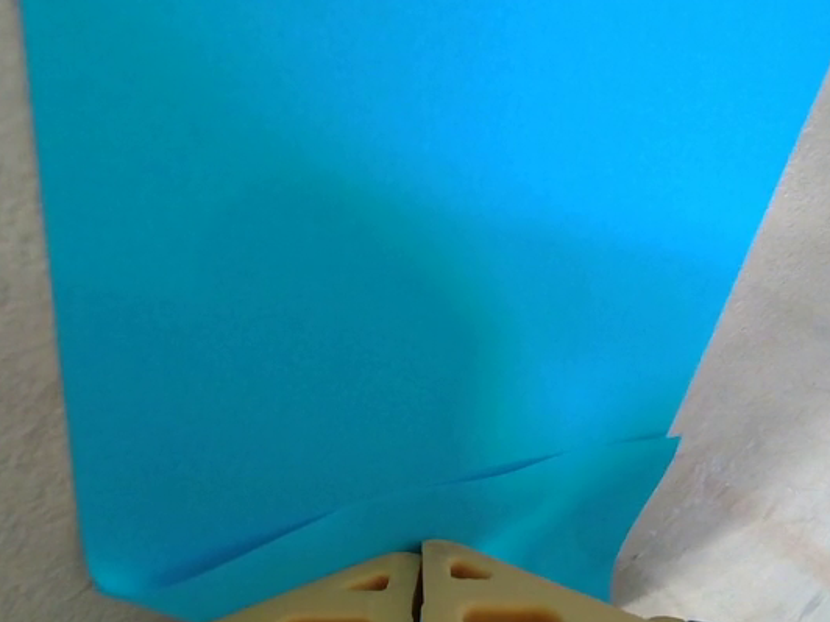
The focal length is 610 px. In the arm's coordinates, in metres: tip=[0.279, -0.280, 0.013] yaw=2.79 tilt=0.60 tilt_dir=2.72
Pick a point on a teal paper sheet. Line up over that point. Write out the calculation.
Teal paper sheet: at (398, 242)
Where the gripper would land: (412, 570)
Offset right in the picture ≈ -0.003 m
Offset up in the picture ≈ 0.053 m
Picture right, in the arm's axes = (cos(yaw), sin(yaw)) = (cos(2.79), sin(2.79)) = (-0.939, 0.344)
Picture up, in the arm's axes = (-sin(yaw), cos(yaw)) = (-0.344, -0.939)
Move = offset right * picture right + offset up * picture up = -0.003 * (-0.939, 0.344) + 0.053 * (-0.344, -0.939) = (-0.015, -0.051) m
Goal = tip + move = (0.279, -0.280) + (-0.015, -0.051) = (0.264, -0.331) m
Length of the move = sqrt((-0.015)^2 + (-0.051)^2) = 0.053 m
Lined up before moving (within 0.02 m)? 0.053 >= 0.02, so no
